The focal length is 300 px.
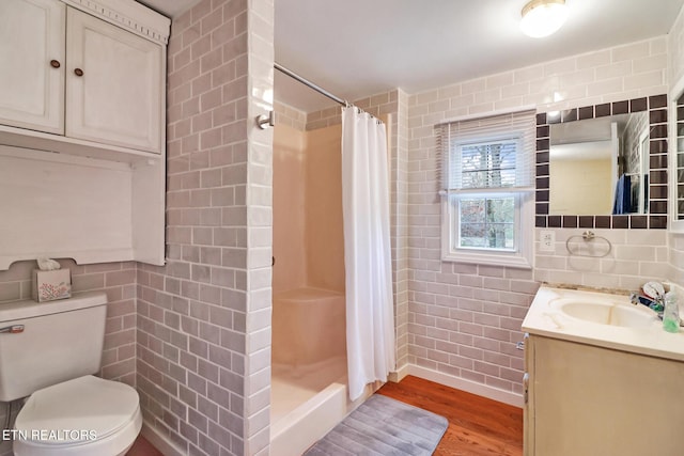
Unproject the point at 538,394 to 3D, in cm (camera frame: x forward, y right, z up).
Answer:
(128, 83, -70)

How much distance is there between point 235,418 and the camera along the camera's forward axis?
1.31 metres

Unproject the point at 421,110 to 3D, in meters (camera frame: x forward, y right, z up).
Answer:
(2.55, 0.67, 0.99)

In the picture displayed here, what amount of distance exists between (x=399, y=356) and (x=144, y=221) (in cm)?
209

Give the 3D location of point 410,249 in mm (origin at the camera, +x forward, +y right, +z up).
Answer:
(2617, 592, -184)

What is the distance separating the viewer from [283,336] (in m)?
2.51

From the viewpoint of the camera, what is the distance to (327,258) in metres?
2.86

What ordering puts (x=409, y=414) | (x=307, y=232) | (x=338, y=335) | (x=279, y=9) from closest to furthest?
1. (x=279, y=9)
2. (x=409, y=414)
3. (x=338, y=335)
4. (x=307, y=232)

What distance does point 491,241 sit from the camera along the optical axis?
233 centimetres

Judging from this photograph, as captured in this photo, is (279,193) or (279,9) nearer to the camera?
(279,9)

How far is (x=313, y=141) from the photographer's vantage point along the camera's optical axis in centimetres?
293

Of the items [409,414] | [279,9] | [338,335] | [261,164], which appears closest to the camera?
[261,164]

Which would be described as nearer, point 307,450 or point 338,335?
point 307,450

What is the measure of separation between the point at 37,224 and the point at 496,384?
3.02m

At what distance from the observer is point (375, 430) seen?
1880 millimetres

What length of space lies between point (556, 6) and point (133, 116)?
6.94ft

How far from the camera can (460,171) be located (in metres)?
2.42

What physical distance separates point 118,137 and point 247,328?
1.15m

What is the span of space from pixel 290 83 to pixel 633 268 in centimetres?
261

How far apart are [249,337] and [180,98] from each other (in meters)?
1.30

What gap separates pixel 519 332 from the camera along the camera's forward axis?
2.18 metres

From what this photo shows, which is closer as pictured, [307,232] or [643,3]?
[643,3]

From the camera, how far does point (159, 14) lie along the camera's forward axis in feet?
5.27
